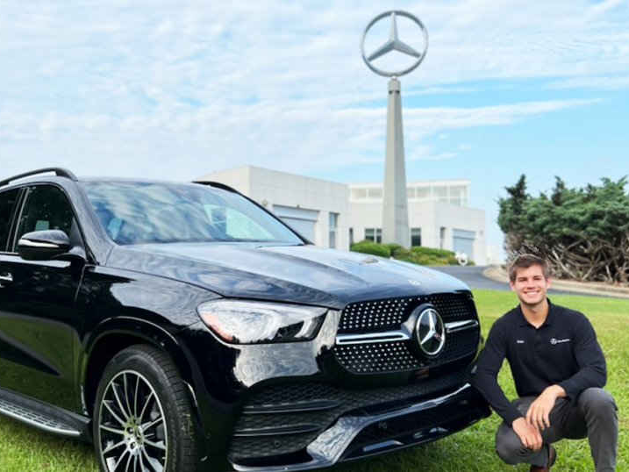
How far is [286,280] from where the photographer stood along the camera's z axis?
2987mm

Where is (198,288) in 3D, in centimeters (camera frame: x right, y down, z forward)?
(-51, 23, 295)

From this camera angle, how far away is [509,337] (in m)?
3.56

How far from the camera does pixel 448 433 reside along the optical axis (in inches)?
128

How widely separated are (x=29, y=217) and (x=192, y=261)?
177 cm

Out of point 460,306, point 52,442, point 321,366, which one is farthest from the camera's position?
point 52,442

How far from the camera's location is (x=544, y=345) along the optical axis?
349cm

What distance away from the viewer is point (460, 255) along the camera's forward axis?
48.1m

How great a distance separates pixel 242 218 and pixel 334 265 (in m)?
1.33

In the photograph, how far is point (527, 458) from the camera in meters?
3.35

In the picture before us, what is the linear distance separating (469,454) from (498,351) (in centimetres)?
87

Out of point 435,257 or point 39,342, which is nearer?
point 39,342

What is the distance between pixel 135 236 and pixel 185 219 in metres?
0.46

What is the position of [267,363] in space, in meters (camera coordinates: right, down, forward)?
(-0.19, 0.52, 2.76)

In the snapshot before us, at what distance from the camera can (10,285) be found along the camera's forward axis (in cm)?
409

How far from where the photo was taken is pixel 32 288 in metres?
3.85

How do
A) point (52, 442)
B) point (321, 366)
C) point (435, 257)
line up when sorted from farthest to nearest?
point (435, 257), point (52, 442), point (321, 366)

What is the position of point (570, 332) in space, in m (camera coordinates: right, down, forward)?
(1.30, 0.49, 3.46)

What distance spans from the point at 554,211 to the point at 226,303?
21532 mm

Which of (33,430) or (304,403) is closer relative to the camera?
(304,403)

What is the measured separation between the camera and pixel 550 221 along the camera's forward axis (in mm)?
22940

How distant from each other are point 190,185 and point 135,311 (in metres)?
1.80

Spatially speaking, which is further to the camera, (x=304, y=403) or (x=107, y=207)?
(x=107, y=207)
